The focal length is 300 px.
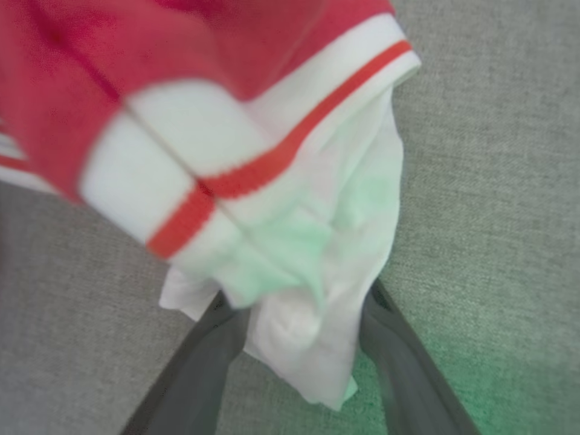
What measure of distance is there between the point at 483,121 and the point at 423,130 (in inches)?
0.79

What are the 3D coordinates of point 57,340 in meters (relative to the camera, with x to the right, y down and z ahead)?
(-0.082, 0.043, 0.106)

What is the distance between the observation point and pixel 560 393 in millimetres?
80

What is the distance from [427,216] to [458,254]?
0.015m

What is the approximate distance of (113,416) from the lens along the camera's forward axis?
0.099 metres

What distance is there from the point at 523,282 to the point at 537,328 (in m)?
0.014

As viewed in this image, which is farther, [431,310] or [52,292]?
[52,292]

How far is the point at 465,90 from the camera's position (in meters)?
0.100

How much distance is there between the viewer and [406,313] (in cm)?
8.9

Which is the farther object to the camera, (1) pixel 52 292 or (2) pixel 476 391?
(1) pixel 52 292

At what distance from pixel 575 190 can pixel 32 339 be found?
191 millimetres

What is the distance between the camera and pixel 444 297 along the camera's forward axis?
8.8cm

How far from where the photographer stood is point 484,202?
0.091 meters

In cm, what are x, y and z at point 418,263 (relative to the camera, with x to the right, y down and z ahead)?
(4.0, 1.4, 9.1)

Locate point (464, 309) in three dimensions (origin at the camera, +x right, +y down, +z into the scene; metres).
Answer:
(0.052, 0.027, 0.087)

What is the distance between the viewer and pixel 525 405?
81mm

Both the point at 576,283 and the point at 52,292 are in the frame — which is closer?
the point at 576,283

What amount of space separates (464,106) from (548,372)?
0.086 meters

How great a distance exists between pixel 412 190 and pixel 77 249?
12.0cm

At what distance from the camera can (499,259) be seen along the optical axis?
0.288ft

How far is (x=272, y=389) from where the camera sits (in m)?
0.092
